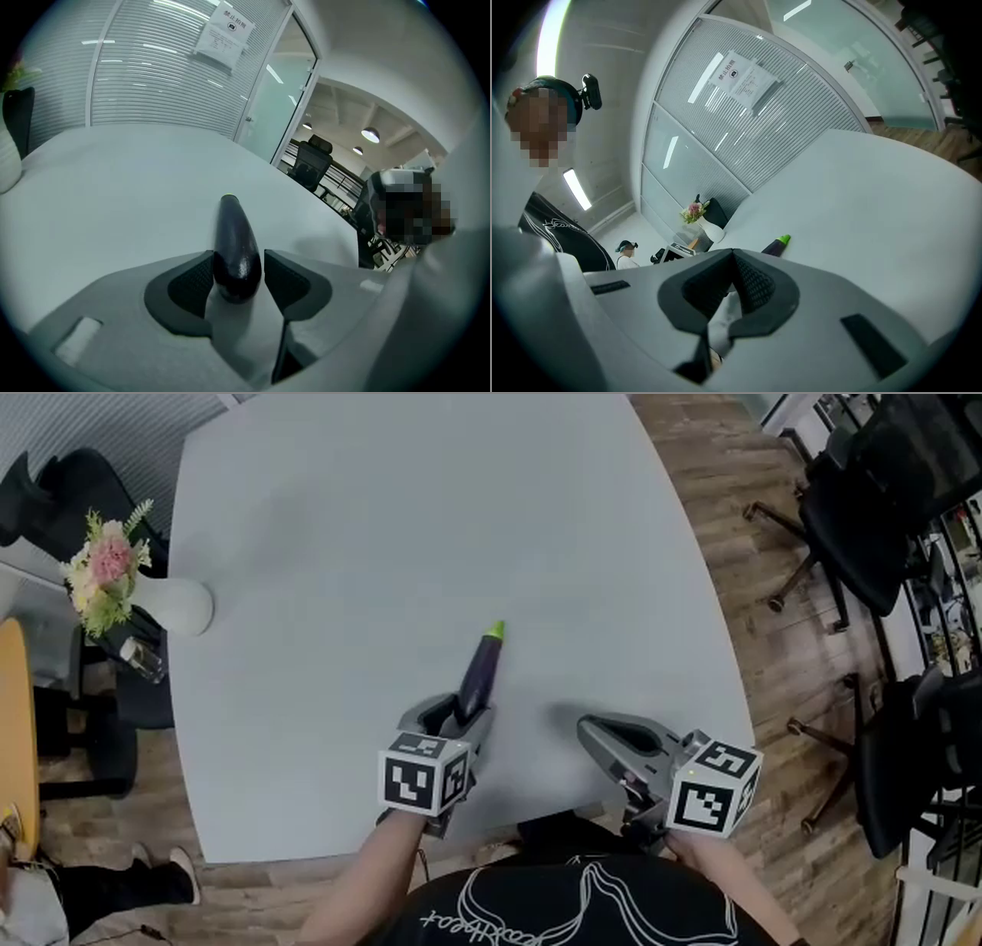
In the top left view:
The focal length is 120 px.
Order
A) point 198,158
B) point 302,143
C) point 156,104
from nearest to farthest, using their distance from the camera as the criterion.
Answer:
point 198,158, point 156,104, point 302,143

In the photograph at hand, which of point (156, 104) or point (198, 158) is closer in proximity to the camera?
point (198, 158)

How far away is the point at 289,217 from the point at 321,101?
5789 millimetres

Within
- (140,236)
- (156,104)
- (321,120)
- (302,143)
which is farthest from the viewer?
(321,120)

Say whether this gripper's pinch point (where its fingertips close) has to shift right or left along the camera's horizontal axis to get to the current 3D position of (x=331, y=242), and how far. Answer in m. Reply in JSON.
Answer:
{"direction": "right", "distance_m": 0.191}

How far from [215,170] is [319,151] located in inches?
63.17

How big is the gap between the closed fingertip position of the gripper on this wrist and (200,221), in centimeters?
8.6

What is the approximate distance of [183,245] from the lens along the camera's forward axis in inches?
4.74

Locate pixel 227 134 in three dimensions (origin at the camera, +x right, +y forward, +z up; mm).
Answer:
(-147, 975, 549)

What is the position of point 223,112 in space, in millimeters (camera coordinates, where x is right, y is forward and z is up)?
(-167, 813, 661)

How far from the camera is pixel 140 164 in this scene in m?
0.204

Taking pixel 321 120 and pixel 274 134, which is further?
pixel 321 120

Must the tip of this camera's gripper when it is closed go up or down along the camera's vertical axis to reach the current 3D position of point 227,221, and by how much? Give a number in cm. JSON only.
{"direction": "up", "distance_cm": 2.6}

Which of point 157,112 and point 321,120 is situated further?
point 321,120

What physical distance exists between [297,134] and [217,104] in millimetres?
5545

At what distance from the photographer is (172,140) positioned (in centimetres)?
38.5

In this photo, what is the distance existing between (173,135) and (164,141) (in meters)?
0.113

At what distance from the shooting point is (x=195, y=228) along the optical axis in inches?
5.67

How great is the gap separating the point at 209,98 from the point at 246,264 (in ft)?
3.224

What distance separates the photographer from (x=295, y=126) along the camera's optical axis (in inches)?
62.12

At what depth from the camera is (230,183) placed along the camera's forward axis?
272 millimetres

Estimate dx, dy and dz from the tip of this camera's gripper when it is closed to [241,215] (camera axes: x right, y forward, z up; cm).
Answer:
(-1.1, 1.2, 3.1)

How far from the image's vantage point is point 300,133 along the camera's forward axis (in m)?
4.862

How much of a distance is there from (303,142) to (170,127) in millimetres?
1524

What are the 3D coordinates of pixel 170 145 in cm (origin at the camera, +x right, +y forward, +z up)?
(-25.2, 34.0, 17.0)

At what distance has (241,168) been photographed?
1.234 feet

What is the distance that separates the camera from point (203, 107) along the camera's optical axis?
27.11 inches
